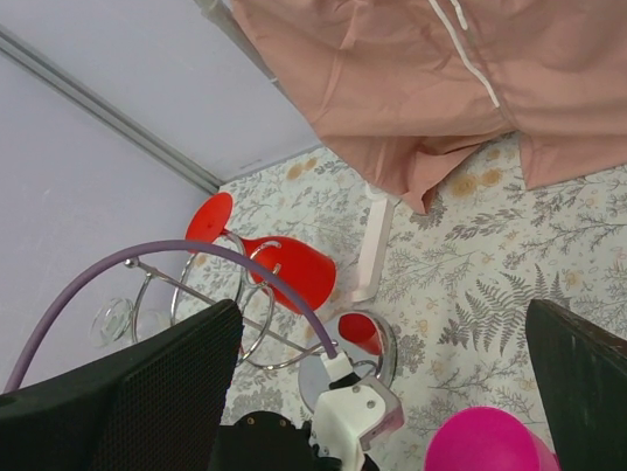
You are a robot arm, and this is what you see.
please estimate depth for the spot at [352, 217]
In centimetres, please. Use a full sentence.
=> The camera is separated from the spot at [352, 217] by 79.3 centimetres.
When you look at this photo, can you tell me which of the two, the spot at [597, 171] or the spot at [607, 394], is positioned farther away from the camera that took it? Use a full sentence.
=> Measured from the camera, the farther of the spot at [597, 171] and the spot at [607, 394] is the spot at [597, 171].
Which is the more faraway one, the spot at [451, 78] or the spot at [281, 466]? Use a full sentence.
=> Measured from the camera, the farther of the spot at [451, 78] and the spot at [281, 466] is the spot at [451, 78].
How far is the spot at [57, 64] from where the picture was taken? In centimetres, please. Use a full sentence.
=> The spot at [57, 64] has a depth from the camera of 95.5 centimetres.
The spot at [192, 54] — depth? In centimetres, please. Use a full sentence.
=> Looking through the camera, the spot at [192, 54] is about 85.8 centimetres away.
